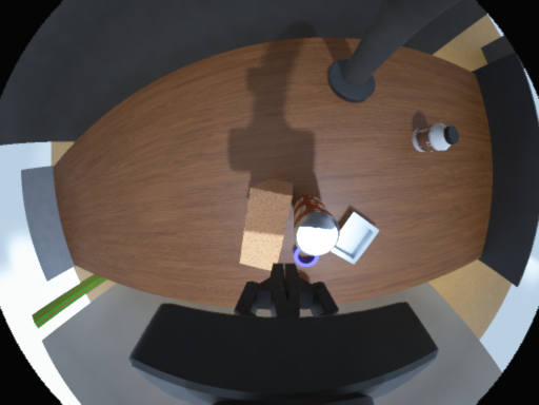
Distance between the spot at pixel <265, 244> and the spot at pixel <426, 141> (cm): 32
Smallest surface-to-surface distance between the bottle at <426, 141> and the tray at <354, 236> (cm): 18
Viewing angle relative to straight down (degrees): 13
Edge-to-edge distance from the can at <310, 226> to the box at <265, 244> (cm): 1
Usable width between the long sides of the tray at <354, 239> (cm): 5
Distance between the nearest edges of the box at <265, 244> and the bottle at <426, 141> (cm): 26
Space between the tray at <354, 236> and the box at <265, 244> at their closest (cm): 9
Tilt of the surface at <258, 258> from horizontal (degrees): 0
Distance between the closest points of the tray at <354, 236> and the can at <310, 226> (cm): 4
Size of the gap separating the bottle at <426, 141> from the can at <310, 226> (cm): 23
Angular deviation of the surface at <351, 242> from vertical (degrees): 90
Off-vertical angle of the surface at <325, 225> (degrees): 89
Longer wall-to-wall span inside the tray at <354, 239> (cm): 6
